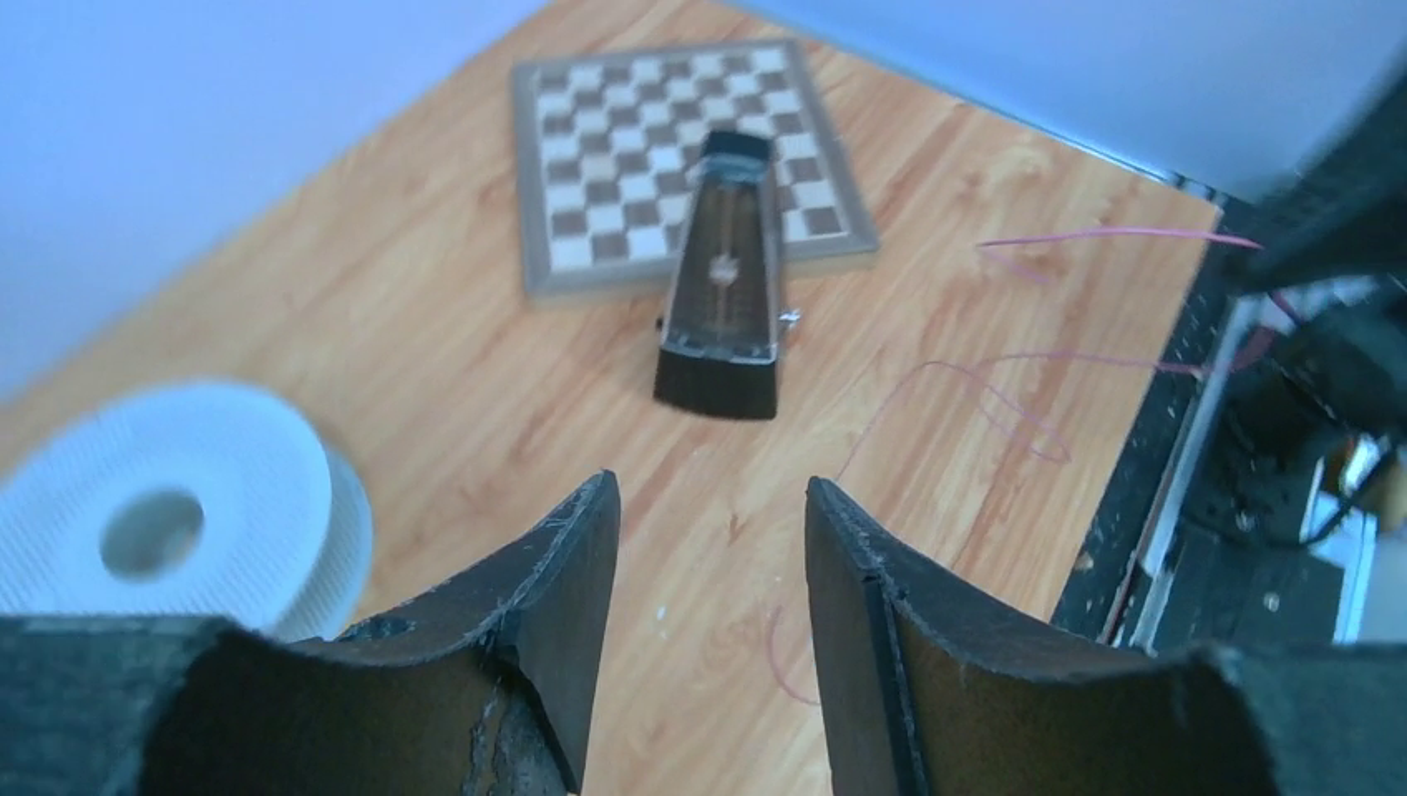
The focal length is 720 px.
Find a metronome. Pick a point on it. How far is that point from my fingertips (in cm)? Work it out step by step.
Where the fingertips would meet: at (709, 489), depth ~ 14.9 cm
Metronome: at (722, 282), depth ~ 43.1 cm
Forward = object depth - fingertip depth = 43.1 - 14.9 = 28.2 cm
Right of the fingertips ~ 0.5 cm
Down from the fingertips ~ -9.1 cm
Straight-line distance = sqrt(forward**2 + right**2 + down**2) = sqrt(28.2**2 + 0.5**2 + (-9.1)**2) = 29.6 cm
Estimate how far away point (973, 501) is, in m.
0.497
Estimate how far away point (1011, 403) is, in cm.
53.8
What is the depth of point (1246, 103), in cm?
65.5
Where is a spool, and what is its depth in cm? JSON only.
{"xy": [166, 514], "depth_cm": 42.4}
